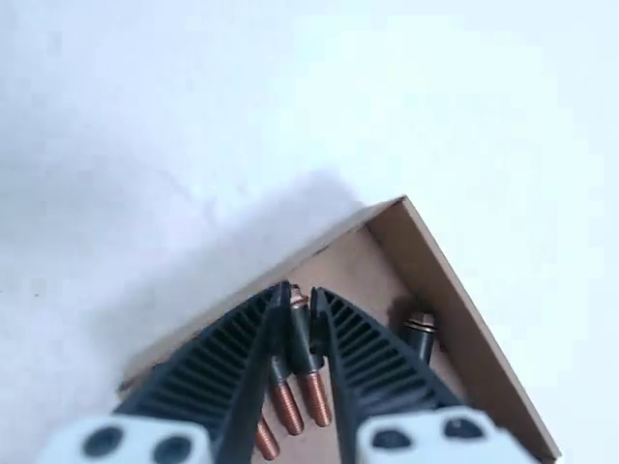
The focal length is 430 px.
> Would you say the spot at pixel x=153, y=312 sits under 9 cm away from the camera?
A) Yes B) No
B) No
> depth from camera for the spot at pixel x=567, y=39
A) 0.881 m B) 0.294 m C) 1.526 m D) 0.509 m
B) 0.294 m
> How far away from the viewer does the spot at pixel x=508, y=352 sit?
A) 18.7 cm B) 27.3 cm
B) 27.3 cm
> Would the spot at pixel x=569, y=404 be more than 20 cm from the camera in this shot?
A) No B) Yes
B) Yes
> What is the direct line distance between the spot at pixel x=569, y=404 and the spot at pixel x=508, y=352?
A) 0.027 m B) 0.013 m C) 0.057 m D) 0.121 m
C) 0.057 m
